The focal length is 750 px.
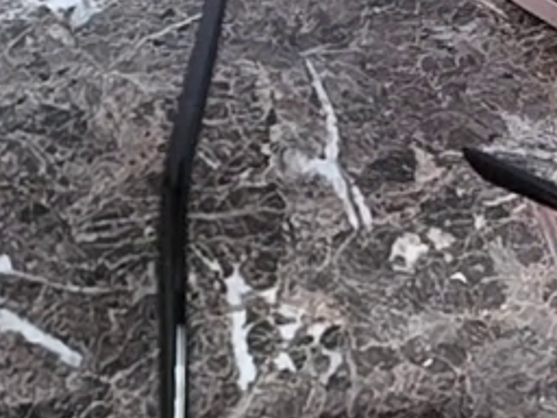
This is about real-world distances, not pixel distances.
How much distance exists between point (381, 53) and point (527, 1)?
85 millimetres

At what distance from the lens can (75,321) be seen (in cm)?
23.1

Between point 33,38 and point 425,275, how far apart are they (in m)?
0.169

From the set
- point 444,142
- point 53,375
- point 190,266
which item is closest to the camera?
point 53,375

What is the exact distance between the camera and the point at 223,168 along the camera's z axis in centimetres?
26.4

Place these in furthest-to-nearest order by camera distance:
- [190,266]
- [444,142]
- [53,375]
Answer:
[444,142] → [190,266] → [53,375]

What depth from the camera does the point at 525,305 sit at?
278 millimetres

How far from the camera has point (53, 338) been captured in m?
0.227

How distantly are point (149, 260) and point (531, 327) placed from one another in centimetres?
14.7

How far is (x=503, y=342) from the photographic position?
0.270 meters

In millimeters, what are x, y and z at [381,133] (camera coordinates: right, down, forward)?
(40, -29, 287)

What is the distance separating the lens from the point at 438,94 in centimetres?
30.2

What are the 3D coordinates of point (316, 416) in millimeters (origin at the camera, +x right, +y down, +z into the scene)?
(14, 68, 241)

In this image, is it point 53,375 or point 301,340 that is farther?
point 301,340

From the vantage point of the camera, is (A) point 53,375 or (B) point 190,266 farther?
(B) point 190,266

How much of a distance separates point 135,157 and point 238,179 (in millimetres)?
37

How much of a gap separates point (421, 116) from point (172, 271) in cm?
12.1

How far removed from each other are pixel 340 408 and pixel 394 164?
95 millimetres

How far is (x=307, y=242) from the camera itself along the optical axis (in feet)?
0.862

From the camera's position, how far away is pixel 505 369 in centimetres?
26.6

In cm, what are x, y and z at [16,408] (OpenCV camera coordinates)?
(-8.1, 6.2, 21.6)

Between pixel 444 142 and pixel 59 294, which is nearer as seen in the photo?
pixel 59 294

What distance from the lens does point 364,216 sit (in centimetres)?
27.2
